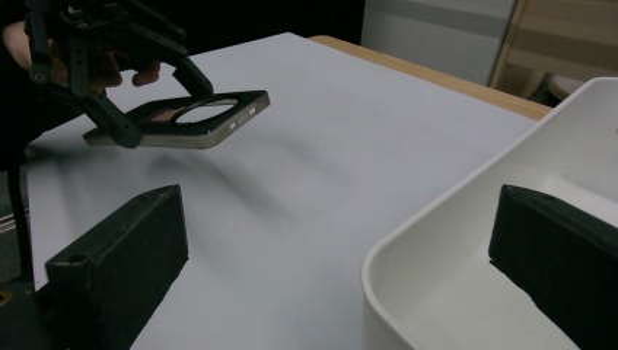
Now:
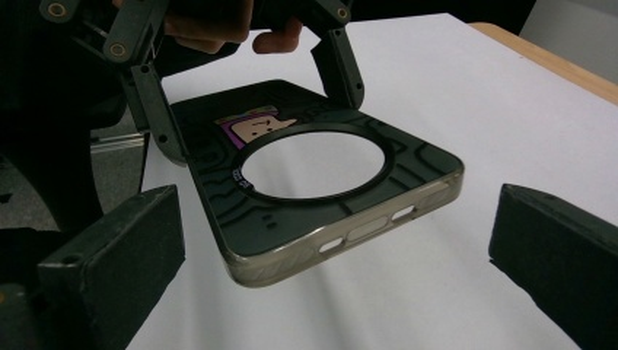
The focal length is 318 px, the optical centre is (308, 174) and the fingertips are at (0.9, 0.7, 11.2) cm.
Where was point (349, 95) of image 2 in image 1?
[205, 88]
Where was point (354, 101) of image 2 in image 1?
[209, 90]
